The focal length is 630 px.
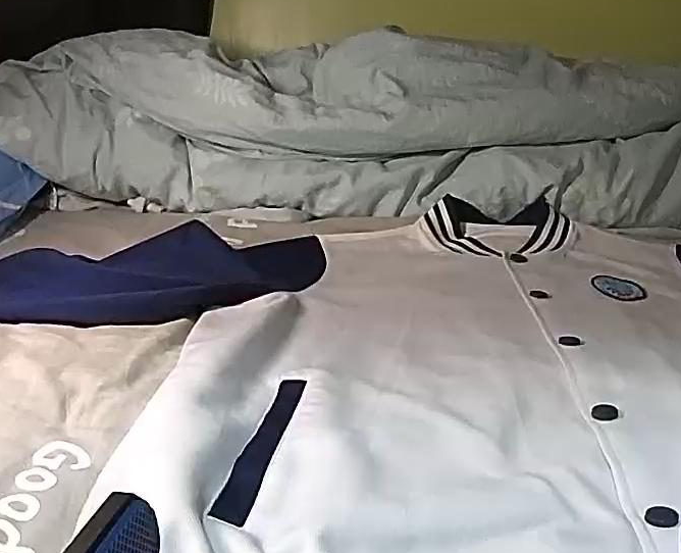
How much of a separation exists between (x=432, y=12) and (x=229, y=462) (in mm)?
1047

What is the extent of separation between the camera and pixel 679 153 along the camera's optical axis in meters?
0.803

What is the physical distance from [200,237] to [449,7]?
75.4 centimetres

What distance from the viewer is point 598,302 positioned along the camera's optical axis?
1.864ft

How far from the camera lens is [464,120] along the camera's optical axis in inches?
32.16

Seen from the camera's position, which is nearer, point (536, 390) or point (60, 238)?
point (536, 390)

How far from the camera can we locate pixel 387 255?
0.728 m

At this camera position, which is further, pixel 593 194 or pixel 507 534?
pixel 593 194

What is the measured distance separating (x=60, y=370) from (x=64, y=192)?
626mm

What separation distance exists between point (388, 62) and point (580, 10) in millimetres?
509

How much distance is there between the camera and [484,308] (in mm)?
562

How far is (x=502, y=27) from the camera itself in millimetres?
1127

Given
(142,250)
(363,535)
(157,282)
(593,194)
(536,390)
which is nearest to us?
(363,535)

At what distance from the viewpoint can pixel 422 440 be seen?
0.346 m

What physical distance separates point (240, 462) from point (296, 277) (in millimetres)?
345

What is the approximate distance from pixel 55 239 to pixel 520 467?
2.322 feet

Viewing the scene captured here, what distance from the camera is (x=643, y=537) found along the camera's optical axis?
0.251 meters

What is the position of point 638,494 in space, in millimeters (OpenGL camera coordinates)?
(153, -113, -284)

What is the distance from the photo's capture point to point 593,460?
0.320 m

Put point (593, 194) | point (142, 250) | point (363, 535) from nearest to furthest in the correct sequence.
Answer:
1. point (363, 535)
2. point (142, 250)
3. point (593, 194)

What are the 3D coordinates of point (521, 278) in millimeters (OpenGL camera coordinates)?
(187, -1, -633)

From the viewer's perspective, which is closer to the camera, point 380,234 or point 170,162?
point 380,234

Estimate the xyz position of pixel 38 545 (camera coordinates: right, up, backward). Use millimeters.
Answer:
(-146, -121, -251)
